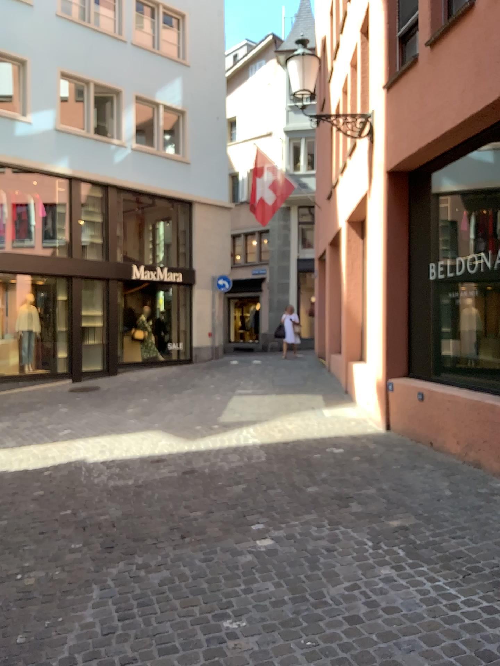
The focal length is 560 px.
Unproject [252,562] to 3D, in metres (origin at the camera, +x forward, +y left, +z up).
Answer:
(3.38, -0.01, -1.40)

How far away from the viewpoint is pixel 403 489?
4566 mm

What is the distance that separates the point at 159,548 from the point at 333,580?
1.23 m

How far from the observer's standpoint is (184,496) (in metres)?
4.76

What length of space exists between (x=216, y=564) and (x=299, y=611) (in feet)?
2.49

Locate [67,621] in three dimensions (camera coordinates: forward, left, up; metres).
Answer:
(2.85, 0.94, -1.48)

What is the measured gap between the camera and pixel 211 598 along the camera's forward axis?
9.73 ft

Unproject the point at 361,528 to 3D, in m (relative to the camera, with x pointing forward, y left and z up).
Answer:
(3.81, -0.76, -1.34)

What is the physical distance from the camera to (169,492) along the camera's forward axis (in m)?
4.93

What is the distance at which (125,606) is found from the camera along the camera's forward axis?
296 cm

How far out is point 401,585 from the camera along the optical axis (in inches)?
117

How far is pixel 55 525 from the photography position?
4.28m

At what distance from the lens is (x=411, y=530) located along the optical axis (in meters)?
3.71

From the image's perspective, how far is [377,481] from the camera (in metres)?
4.83
